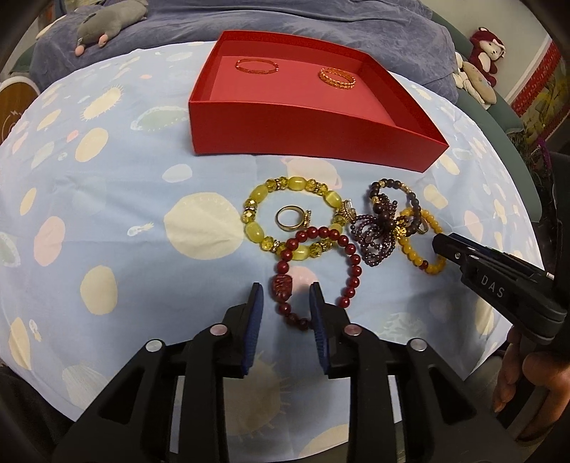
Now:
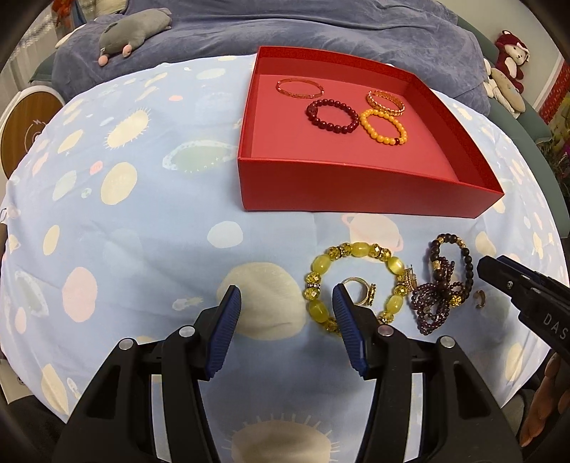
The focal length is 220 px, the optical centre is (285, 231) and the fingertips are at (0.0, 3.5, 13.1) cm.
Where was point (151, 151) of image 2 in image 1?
[121, 117]
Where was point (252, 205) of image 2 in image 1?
[202, 148]
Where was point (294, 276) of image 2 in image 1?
[233, 204]
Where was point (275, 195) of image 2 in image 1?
[220, 137]
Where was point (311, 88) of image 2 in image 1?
[267, 66]
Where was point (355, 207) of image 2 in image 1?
[296, 151]
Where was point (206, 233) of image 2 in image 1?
[161, 173]
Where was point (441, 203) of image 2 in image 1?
[382, 151]
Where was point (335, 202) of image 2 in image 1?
[277, 145]
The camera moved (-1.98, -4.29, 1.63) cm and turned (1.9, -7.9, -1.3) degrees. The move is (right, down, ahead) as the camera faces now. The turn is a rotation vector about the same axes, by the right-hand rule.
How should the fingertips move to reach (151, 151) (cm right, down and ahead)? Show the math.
Same point in image 1: (121, 117)
Lens distortion: too large to triangulate
Depth by eye ~ 17.4 cm
Right of the camera ~ -13.0 cm
Down from the camera ~ -7.8 cm
Offset = (right, down, depth) - fingertips = (-13.0, -7.8, 17.4) - (0.0, 3.5, 13.1) = (-13.0, -11.3, 4.3) cm
Would the fingertips close on that exact spot? no
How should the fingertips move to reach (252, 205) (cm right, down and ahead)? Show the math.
Same point in image 1: (202, 148)
Lens distortion: too large to triangulate
Depth by eye ~ 14.4 cm
Right of the camera = (x - centre x) * depth / focal length = (252 - 285) * 14.4 / 220 = -2.2 cm
Down from the camera = (y - centre y) * depth / focal length = (205 - 231) * 14.4 / 220 = -1.7 cm
Offset = (right, down, depth) - fingertips = (-2.2, -1.7, 14.4) - (0.0, 3.5, 13.1) = (-2.2, -5.2, 1.3) cm
Would the fingertips close on that exact spot? no
